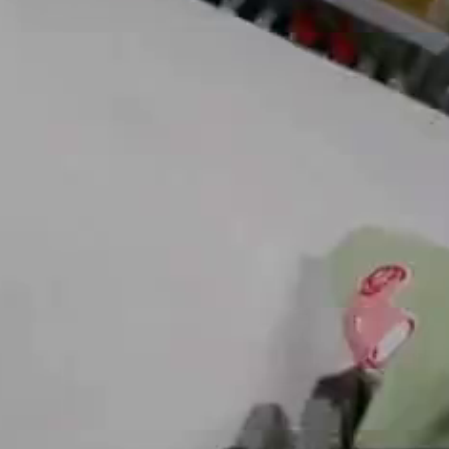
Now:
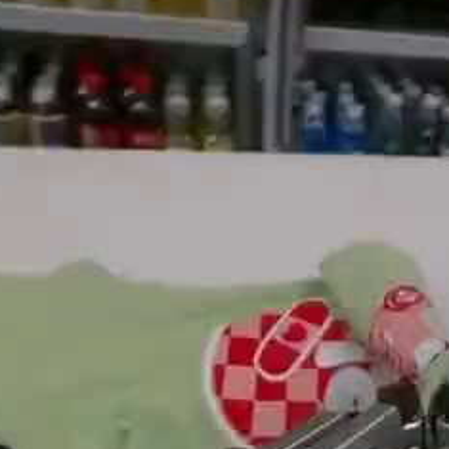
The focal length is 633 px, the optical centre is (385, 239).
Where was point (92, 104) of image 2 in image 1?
hidden
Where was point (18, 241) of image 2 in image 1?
[359, 134]
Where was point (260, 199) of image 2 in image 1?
out of view
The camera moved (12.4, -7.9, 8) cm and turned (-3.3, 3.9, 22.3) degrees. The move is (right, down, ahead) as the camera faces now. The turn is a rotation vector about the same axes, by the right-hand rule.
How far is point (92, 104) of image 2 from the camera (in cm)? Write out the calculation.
Same point in image 1: hidden, so can't triangulate
Depth by eye ≈ 110.1 cm
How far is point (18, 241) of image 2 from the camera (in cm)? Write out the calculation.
Same point in image 1: (359, 134)
Lens distortion: small
Without the rotation = (359, 134) rotated by (3.3, -3.9, -22.3) degrees = (270, 123)
Shift in x = 270 - 18 = 252 px
Pixels from centre = 270 - 385 = -115 px
Depth = (focal length × move right - pixels from centre × move ahead) / shift = (633 × 12.4 - (-115) × 8) / 252 = (7849.2 - (-920)) / 252 = 8769.2 / 252 = 34.8 cm
